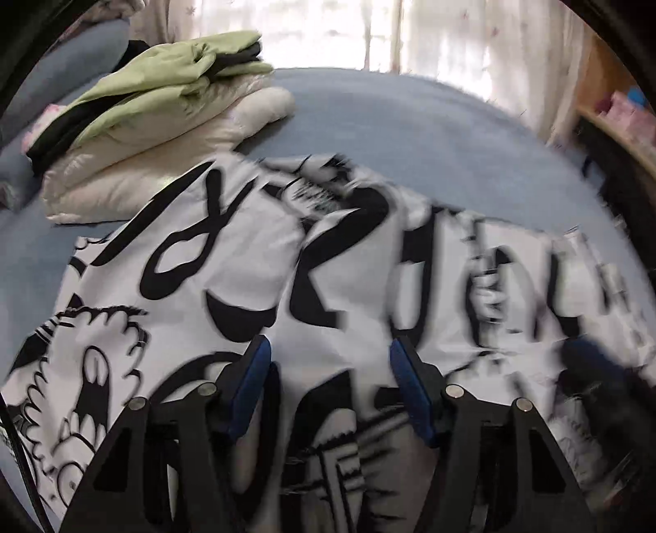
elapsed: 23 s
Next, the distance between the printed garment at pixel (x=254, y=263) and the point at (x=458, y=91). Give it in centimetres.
roughly 91.8 cm
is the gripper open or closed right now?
Open
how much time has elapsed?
23 seconds have elapsed.
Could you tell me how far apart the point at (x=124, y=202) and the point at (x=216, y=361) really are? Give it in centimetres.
roughly 13.0 cm
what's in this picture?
Black gripper fingers with blue tips are over a white fabric with bold black print on a blue-grey surface, with a stack of folded cloth behind it and a curtained window in the background.
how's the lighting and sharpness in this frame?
Daylight from the curtained window lights the scene, and the dark area at the lower right is blurred.
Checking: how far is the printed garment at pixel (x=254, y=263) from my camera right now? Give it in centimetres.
roughly 11.4 cm
